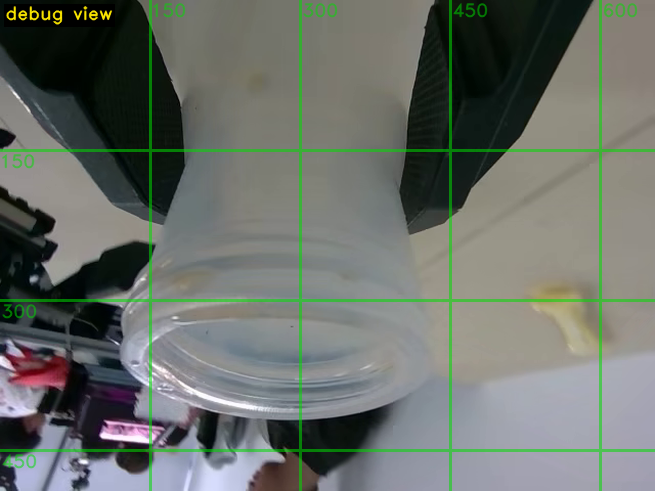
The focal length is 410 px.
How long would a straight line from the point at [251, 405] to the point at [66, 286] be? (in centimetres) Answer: 16.4 centimeters.
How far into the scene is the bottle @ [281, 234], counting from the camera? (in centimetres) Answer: 6.2 centimeters.
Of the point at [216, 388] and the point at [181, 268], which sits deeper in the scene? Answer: The point at [216, 388].
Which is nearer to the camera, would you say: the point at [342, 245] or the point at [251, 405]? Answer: The point at [342, 245].
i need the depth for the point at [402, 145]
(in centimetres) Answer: 8.2 centimeters.
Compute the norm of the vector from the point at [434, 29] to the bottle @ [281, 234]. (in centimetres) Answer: 4.2 centimeters.
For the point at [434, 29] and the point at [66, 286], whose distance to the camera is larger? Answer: The point at [66, 286].
